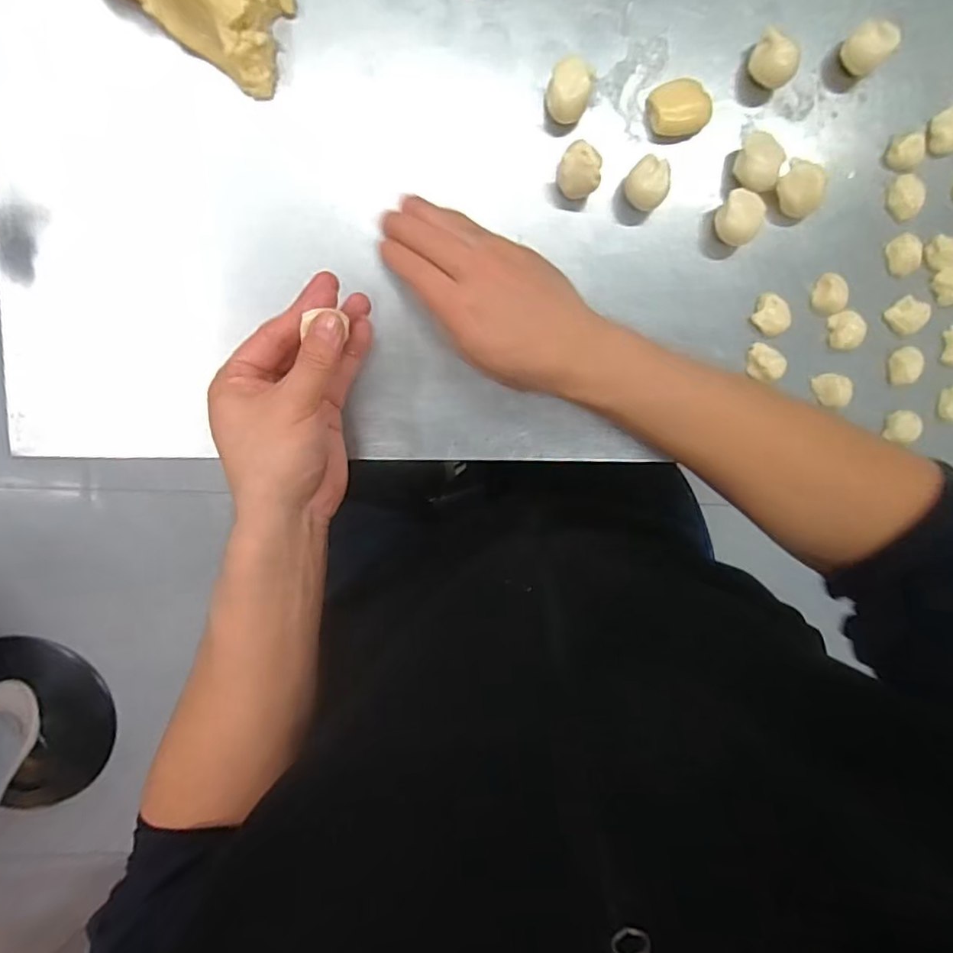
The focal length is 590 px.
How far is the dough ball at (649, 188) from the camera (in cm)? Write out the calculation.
Opposite edges: (648, 153), (648, 214)
Actual size ≈ 4.4 cm
Size in pixels = 214 - 153 = 61 px
Distance = focal length × actual size / size in pixels = 590 × 4.4 / 61 = 42.6 cm
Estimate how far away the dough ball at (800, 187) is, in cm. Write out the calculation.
Opposite edges: (800, 159), (800, 221)
Actual size ≈ 4.6 cm
Size in pixels = 221 - 159 = 62 px
Distance = focal length × actual size / size in pixels = 590 × 4.6 / 62 = 43.8 cm
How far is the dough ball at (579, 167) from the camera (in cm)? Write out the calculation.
Opposite edges: (579, 140), (579, 203)
Actual size ≈ 4.5 cm
Size in pixels = 203 - 140 = 63 px
Distance = focal length × actual size / size in pixels = 590 × 4.5 / 63 = 42.1 cm
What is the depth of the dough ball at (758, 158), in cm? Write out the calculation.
Opposite edges: (769, 133), (746, 190)
Actual size ≈ 4.5 cm
Size in pixels = √((769 - 746)² + (190 - 133)²) = 61 px
Distance = focal length × actual size / size in pixels = 590 × 4.5 / 61 = 43.5 cm
